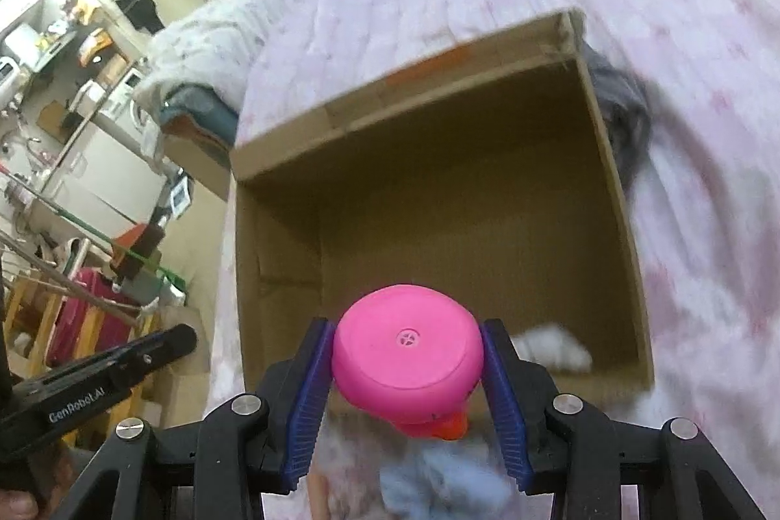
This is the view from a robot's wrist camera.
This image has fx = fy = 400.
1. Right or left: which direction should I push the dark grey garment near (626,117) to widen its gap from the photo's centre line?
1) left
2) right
2
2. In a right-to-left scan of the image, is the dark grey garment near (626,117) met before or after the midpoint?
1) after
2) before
2
